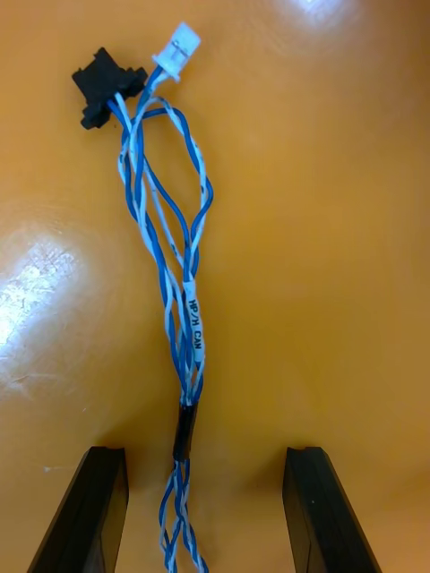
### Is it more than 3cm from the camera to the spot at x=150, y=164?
Yes

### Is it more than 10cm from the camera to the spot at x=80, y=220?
No

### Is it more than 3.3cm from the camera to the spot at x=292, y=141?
Yes

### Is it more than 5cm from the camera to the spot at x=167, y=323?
Yes

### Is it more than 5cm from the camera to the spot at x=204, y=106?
Yes

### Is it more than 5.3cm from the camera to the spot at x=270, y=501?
Yes

